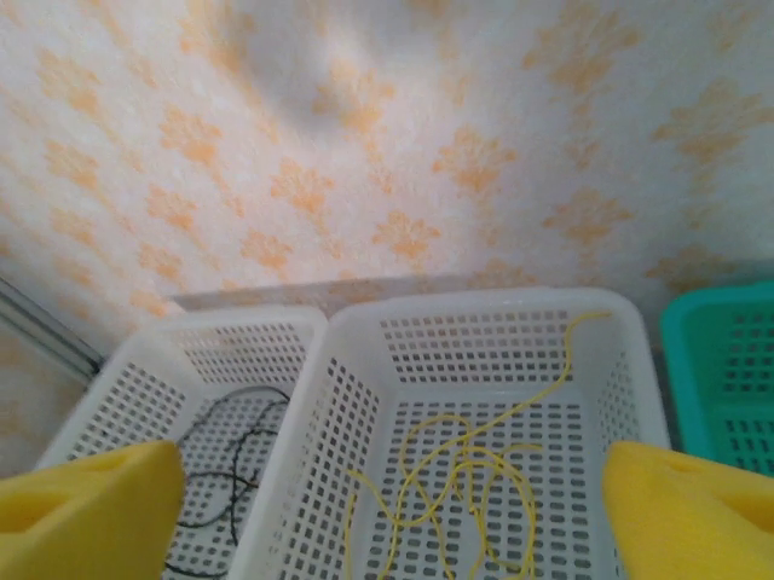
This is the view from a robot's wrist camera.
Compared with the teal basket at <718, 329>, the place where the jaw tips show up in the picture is lower.
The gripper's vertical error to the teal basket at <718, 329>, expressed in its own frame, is 100 mm down.
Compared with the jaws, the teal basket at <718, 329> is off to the right.
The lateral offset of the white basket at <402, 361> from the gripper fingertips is 9 mm to the right.
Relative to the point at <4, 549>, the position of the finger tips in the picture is higher.
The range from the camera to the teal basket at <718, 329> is 331 mm.
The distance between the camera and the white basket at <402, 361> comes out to 454 mm.
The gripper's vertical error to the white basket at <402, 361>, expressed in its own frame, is 191 mm down.
